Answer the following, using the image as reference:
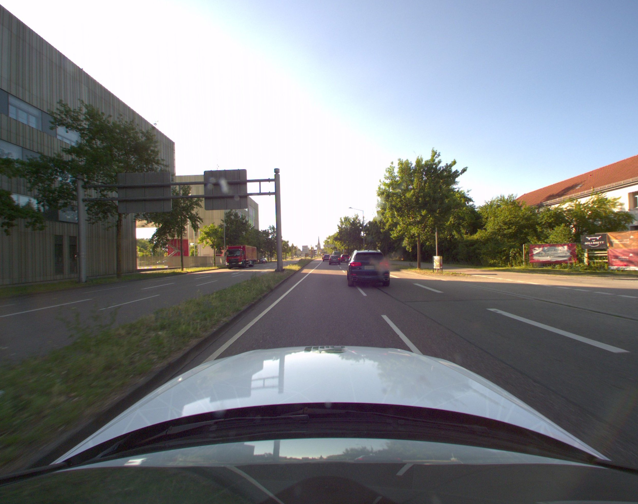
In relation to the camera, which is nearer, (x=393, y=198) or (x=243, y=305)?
(x=243, y=305)

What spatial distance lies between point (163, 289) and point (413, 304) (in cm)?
1234

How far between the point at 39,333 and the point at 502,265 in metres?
27.3

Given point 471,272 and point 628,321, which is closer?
point 628,321

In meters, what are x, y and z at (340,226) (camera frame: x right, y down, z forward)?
(6.18, -7.20, 70.80)

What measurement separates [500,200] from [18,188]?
4328cm

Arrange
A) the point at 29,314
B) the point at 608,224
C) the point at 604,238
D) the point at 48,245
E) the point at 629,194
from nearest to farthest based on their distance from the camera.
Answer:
the point at 29,314 → the point at 604,238 → the point at 608,224 → the point at 48,245 → the point at 629,194

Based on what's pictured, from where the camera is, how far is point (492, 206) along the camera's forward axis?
27.9m

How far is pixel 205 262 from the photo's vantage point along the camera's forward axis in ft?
175

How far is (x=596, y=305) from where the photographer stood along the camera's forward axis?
22.6ft

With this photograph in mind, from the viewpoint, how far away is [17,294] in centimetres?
1342

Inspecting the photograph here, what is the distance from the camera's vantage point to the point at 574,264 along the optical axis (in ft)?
58.7

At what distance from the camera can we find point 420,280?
14314 mm

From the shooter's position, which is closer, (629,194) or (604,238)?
(604,238)

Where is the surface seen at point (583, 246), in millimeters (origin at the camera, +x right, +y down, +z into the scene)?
(19039, -389, 17683)

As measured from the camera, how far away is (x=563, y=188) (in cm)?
3780

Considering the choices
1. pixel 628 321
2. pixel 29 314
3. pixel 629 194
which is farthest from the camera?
pixel 629 194

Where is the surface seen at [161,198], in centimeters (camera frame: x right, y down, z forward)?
(-1170, -394, 1855)

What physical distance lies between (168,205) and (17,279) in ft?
45.8

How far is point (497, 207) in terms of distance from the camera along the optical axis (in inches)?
1074

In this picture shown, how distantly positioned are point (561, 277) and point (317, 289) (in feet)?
45.6

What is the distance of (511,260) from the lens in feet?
69.7

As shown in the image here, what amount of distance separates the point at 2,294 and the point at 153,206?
8970 millimetres
